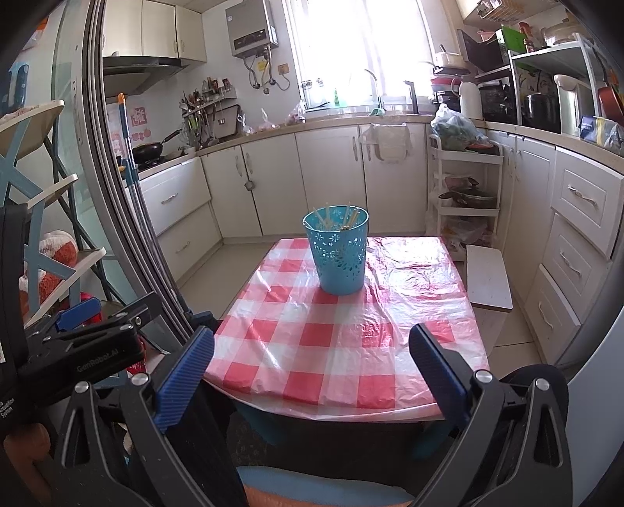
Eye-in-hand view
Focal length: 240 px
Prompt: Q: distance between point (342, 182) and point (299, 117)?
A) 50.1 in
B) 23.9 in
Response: B) 23.9 in

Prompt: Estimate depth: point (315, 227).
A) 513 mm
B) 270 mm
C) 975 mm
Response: A) 513 mm

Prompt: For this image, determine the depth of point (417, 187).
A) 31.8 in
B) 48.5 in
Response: B) 48.5 in

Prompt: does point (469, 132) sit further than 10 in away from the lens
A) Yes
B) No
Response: A) Yes

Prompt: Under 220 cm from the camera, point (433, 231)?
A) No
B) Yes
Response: B) Yes

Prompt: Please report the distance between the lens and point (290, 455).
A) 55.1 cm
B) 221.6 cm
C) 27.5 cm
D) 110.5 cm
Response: A) 55.1 cm

